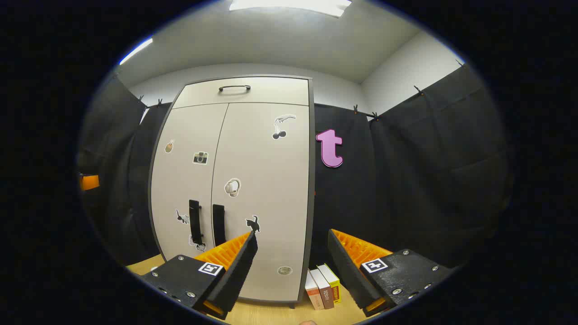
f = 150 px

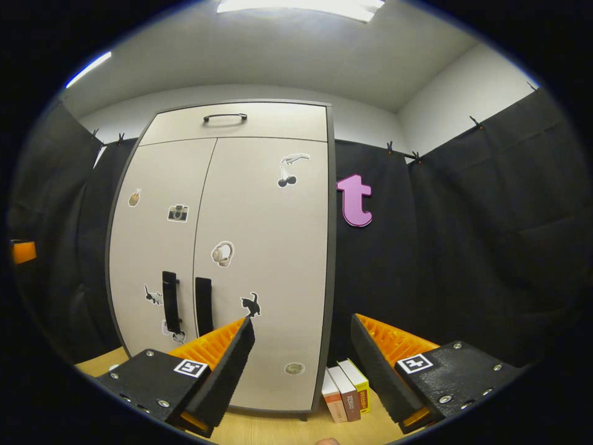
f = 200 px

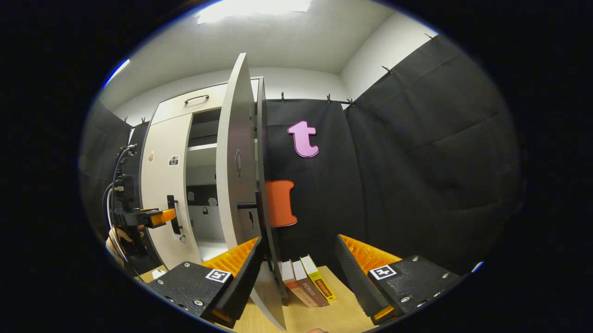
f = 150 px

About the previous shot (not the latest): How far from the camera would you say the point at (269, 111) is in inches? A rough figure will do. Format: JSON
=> {"result_in": 18}
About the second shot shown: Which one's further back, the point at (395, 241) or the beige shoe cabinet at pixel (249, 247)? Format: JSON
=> {"result": "point at (395, 241)"}
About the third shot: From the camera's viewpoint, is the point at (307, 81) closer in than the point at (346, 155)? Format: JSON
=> {"result": false}
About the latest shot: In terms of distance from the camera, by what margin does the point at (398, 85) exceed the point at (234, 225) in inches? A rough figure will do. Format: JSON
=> {"result_in": 15}
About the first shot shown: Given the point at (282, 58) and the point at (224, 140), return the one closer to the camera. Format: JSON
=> {"result": "point at (224, 140)"}
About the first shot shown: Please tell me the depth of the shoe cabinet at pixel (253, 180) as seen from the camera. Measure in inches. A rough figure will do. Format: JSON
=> {"result_in": 14}
